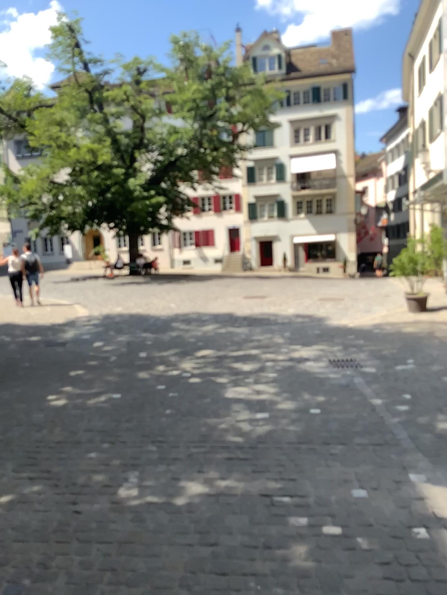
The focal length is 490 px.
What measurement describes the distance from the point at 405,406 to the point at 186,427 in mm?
1974

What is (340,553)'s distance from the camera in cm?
232

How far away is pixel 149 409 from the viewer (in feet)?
14.9

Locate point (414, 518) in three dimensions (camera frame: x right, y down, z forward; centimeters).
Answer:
(101, 118, 261)

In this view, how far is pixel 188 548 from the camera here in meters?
2.38

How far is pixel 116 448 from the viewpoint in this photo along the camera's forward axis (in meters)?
3.66

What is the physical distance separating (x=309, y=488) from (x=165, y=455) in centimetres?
108

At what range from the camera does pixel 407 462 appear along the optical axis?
10.8 ft

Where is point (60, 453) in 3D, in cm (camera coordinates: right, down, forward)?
(-119, 115, 359)

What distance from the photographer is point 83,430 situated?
404 centimetres

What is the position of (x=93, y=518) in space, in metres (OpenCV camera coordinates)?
(-0.72, 1.21, 2.68)

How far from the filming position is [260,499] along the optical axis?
2852 millimetres

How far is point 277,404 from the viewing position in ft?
15.2

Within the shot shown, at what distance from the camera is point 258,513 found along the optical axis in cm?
269

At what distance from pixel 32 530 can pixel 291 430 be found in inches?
82.3
